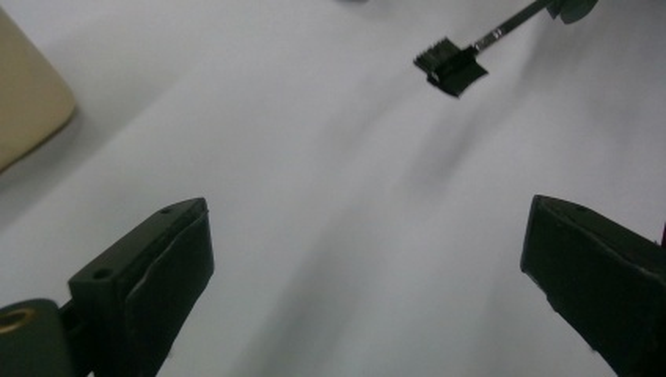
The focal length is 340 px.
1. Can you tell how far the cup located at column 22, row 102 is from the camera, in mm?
~162 millimeters
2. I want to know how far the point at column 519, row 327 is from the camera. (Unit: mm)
~152 millimeters
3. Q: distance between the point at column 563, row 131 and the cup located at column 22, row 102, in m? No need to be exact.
~0.29 meters
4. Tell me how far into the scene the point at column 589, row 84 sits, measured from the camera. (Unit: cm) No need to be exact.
~23 centimeters
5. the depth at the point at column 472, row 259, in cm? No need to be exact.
~17 centimeters
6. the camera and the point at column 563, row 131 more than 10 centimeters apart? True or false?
true
